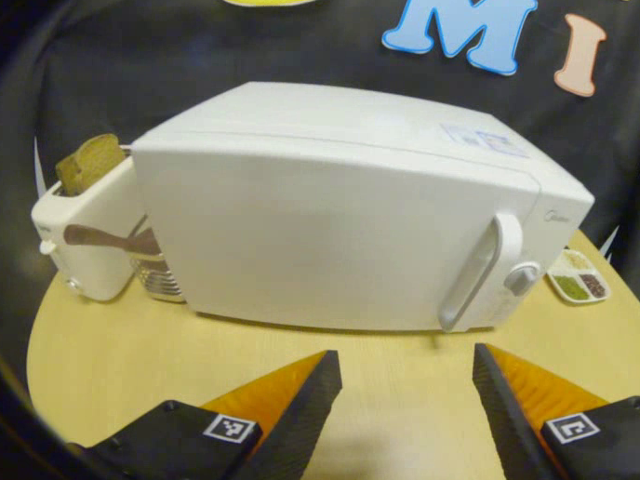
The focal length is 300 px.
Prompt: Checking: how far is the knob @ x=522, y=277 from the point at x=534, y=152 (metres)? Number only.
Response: 0.179

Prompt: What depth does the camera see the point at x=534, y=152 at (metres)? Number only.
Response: 0.275

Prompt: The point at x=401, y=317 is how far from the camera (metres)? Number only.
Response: 0.344

